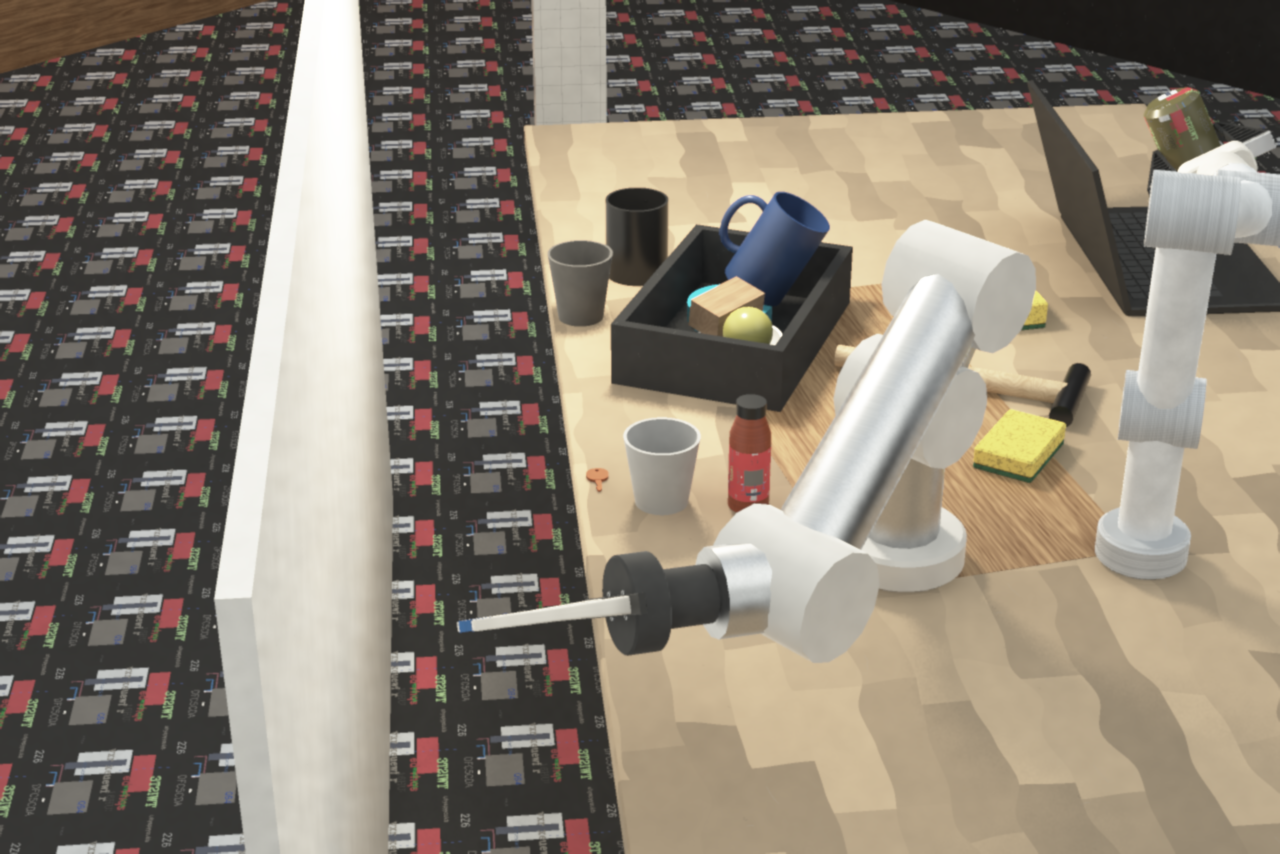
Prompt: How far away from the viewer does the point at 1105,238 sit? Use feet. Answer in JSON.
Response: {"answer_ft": 7.8}

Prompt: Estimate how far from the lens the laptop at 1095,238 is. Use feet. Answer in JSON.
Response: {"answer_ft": 8.1}

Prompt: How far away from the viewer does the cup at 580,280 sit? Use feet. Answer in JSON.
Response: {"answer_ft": 7.7}

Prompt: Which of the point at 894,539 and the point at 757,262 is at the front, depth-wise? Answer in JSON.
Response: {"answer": "point at 894,539"}

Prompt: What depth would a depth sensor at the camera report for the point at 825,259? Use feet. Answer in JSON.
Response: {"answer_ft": 8.0}

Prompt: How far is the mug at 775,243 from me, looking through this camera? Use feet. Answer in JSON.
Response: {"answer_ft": 7.7}

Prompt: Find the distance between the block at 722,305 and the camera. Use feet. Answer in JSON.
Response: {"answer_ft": 7.5}

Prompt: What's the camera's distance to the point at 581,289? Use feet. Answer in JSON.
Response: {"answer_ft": 7.8}

